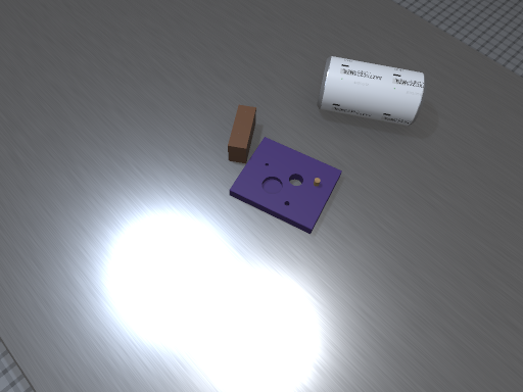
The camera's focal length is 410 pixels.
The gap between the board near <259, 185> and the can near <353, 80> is 6.9cm.
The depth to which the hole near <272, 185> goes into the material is 0.6cm.
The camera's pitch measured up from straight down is 30°.
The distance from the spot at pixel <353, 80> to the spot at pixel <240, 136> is 15.0cm.
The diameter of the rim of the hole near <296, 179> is 1.6cm.
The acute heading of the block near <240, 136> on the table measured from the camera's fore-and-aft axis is 7°.
